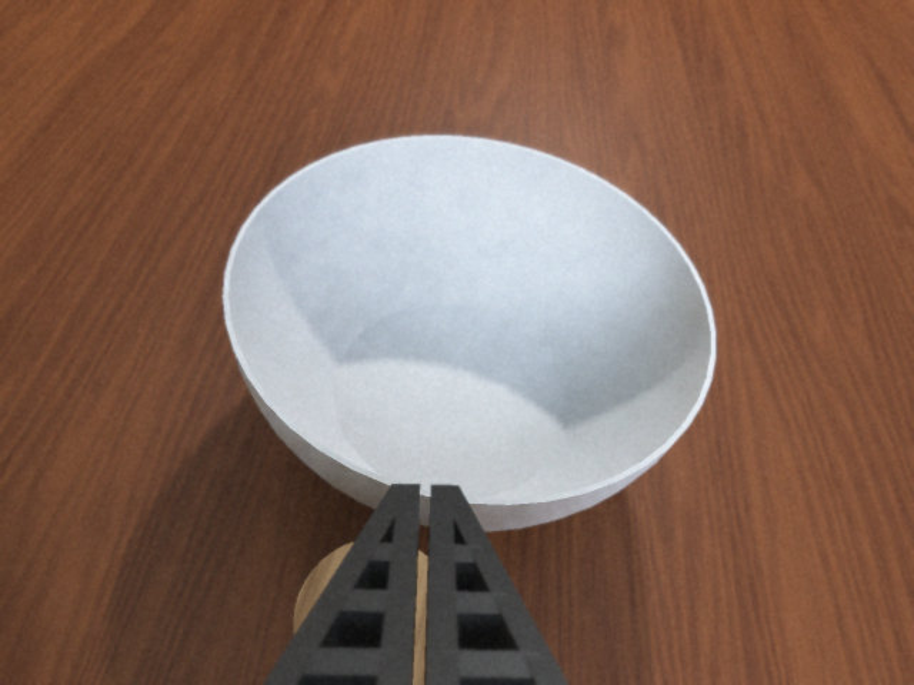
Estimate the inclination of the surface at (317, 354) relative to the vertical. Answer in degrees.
about 42 degrees

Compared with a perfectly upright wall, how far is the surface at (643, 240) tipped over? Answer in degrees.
about 7 degrees

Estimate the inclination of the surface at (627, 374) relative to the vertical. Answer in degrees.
about 32 degrees

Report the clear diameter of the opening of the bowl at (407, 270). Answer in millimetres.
about 119 mm

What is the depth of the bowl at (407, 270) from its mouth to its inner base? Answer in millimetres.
about 49 mm

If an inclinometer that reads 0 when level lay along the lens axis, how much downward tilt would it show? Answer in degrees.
about 50 degrees

